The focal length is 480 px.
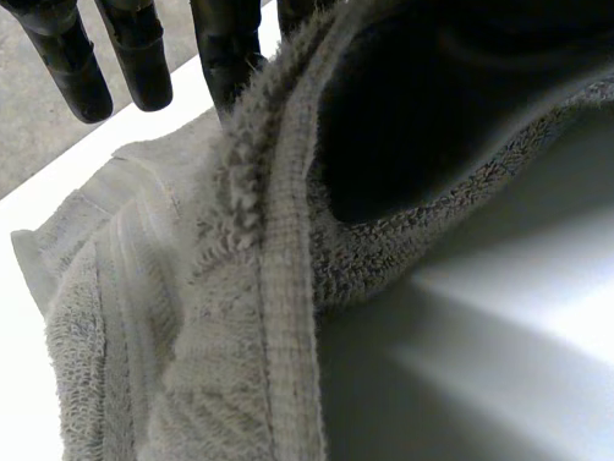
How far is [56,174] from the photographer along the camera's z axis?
57.8 cm

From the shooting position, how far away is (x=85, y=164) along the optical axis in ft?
1.841

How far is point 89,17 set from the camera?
0.616 meters

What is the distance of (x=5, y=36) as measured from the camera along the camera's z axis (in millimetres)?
572
